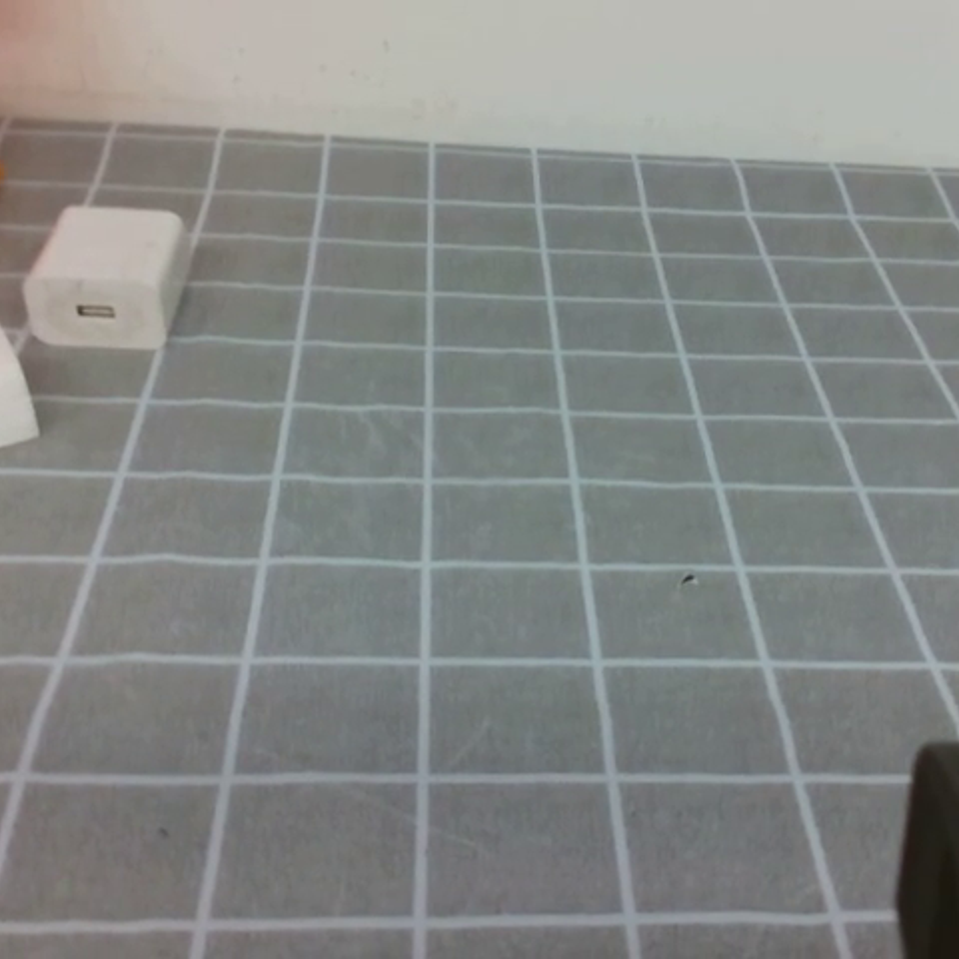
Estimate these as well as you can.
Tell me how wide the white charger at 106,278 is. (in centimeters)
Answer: 5.6 centimeters
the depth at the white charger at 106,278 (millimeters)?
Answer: 431 millimeters
